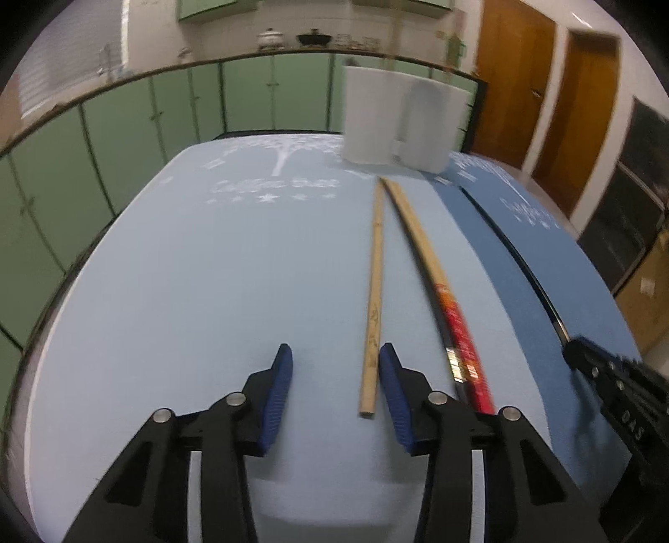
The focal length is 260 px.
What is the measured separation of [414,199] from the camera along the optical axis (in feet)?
0.791

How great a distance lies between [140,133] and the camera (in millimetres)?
942

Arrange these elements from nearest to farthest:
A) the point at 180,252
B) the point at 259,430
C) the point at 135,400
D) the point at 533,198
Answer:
1. the point at 259,430
2. the point at 135,400
3. the point at 180,252
4. the point at 533,198

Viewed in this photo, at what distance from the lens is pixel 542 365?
125 millimetres

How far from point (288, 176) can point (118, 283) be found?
19.8 centimetres

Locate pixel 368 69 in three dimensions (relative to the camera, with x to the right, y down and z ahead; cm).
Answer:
(3.5, -22.6, 19.7)

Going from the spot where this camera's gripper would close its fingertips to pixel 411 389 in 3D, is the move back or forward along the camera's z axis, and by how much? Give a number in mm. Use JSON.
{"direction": "back", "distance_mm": 45}

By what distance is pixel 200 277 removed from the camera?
157mm

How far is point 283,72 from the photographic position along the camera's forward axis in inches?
57.79

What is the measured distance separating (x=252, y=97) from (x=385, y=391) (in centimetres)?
233.4

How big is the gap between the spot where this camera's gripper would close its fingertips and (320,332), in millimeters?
13

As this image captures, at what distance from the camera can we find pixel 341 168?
0.277 meters

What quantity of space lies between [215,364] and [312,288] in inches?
2.89

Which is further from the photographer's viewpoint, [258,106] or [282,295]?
[258,106]

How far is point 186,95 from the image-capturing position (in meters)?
1.194

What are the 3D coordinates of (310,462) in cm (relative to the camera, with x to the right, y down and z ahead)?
(-1.1, 7.8, 9.3)

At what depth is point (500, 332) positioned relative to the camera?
142 mm

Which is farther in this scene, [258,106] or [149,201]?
[258,106]

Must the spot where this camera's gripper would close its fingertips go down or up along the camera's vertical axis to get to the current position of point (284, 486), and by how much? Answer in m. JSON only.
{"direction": "down", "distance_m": 0.053}

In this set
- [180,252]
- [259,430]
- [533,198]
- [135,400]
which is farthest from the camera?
[533,198]

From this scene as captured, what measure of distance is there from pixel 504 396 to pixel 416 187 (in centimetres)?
22.6

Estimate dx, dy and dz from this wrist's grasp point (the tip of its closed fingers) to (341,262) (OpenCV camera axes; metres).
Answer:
(0.005, -0.050, 0.044)

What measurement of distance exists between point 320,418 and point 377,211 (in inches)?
6.66

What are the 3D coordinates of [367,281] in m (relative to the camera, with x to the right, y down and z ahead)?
(0.021, -0.002, 0.164)

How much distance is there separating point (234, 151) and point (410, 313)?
322 millimetres

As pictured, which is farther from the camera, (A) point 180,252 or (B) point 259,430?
(A) point 180,252

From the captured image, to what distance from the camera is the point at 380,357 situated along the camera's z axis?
0.396 feet
